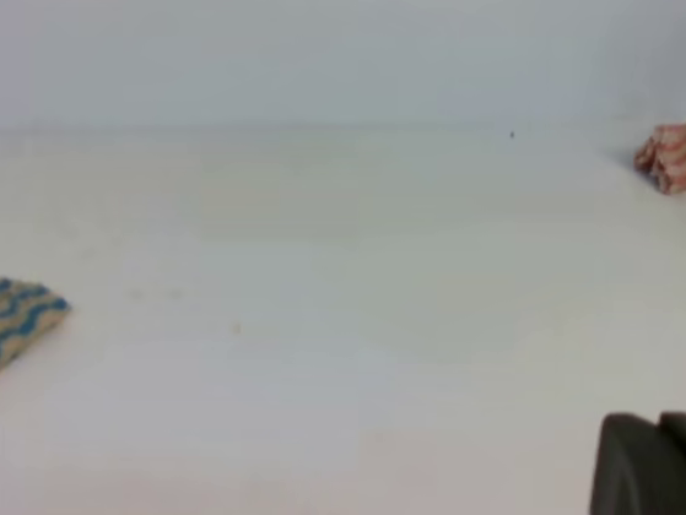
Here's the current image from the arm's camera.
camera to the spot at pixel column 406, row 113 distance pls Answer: About 0.665 meters.
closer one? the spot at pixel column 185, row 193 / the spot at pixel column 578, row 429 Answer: The spot at pixel column 578, row 429 is closest.
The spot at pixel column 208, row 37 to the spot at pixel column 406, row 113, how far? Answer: Around 0.182 meters.
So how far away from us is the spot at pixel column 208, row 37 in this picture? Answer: About 0.604 meters.
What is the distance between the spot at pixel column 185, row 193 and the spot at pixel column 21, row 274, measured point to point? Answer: Best guess: 0.126 meters.
